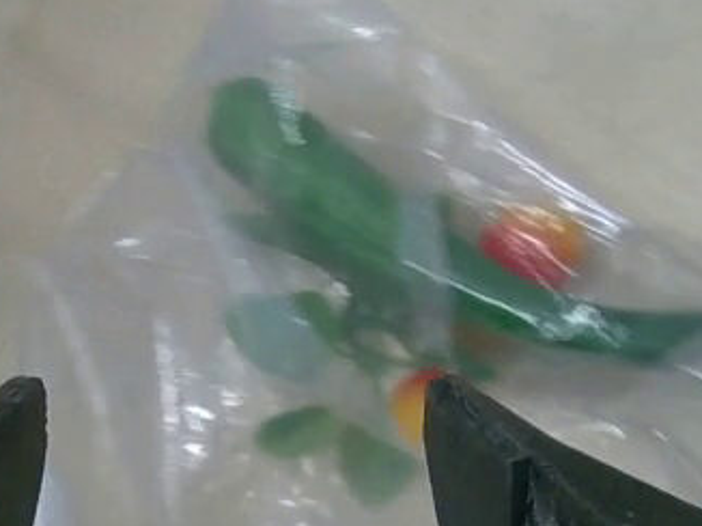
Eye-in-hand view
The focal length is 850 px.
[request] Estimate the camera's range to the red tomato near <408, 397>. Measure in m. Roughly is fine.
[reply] 0.25 m
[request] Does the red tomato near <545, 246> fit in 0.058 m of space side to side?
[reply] yep
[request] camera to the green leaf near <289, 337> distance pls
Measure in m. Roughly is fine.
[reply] 0.27 m
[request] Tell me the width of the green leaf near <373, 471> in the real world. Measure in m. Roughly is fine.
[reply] 0.02 m
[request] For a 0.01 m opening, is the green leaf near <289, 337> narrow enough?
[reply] nope
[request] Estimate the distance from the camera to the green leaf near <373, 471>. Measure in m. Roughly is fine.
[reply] 0.26 m
